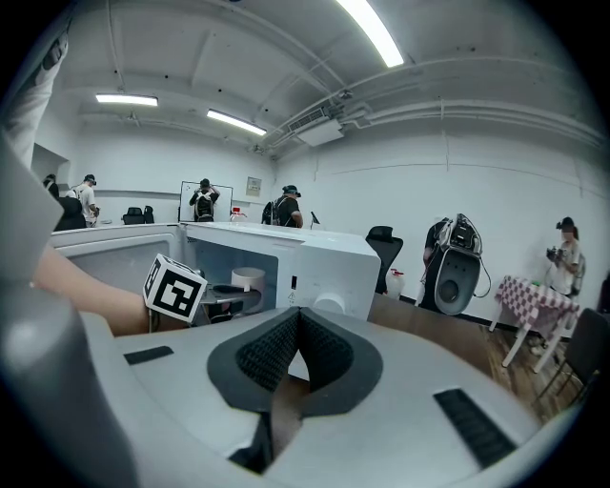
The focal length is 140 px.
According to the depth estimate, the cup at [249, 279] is 0.30 m from the camera.
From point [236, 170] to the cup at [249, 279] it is 4.10 m.
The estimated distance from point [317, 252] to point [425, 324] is 0.51 m.
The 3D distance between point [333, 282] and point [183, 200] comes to 3.63 m.
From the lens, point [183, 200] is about 2.51 m away.
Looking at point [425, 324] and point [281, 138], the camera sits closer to point [425, 324].
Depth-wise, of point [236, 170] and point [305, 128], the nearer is point [305, 128].
